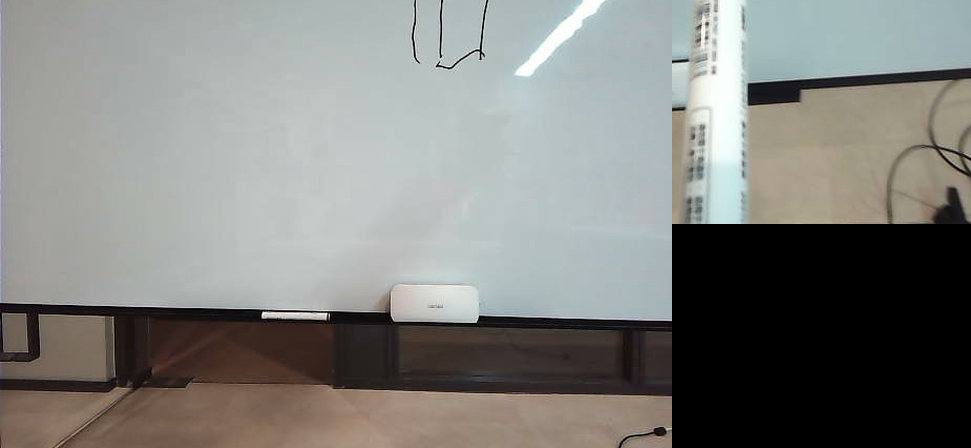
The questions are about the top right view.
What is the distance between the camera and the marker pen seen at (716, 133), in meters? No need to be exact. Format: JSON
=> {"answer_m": 0.10}
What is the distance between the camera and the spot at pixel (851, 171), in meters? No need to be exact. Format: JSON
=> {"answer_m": 1.39}
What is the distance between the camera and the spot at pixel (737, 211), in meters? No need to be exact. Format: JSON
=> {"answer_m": 0.10}
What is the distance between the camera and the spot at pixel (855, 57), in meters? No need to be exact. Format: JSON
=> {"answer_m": 0.59}
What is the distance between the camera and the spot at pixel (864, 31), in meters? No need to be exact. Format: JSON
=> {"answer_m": 0.56}
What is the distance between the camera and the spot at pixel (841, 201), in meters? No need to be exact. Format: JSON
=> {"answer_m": 1.32}
